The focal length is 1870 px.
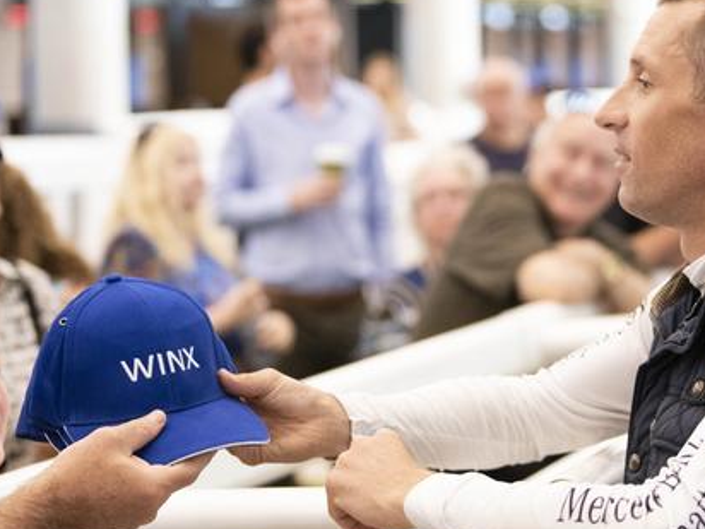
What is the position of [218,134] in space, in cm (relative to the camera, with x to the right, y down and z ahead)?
(-96, -93, 1342)

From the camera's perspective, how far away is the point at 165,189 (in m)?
6.31

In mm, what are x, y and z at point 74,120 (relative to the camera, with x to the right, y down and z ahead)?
(-1840, -952, 12384)

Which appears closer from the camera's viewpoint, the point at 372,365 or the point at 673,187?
the point at 673,187

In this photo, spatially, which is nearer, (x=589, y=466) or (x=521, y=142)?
(x=589, y=466)

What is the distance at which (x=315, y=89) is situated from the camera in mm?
7120

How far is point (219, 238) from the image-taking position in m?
6.82

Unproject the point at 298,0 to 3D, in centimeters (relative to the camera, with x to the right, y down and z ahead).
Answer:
(-20, -97, 688)

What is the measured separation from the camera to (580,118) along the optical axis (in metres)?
5.13

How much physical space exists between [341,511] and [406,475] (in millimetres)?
86

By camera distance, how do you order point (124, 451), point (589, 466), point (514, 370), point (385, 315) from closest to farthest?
point (124, 451) < point (589, 466) < point (514, 370) < point (385, 315)

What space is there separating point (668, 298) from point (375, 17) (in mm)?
27803

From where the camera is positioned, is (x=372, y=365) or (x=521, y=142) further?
(x=521, y=142)

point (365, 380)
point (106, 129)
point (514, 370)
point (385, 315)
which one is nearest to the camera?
point (365, 380)

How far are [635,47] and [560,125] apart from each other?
9.19ft

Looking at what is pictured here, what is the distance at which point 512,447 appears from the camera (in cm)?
259

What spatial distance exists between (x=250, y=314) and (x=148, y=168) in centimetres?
78

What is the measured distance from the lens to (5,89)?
15519 mm

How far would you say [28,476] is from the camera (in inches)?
91.4

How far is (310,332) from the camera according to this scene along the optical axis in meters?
6.66

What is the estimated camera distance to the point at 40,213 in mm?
4400

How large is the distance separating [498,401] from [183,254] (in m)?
3.73

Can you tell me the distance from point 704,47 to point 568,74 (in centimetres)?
3689
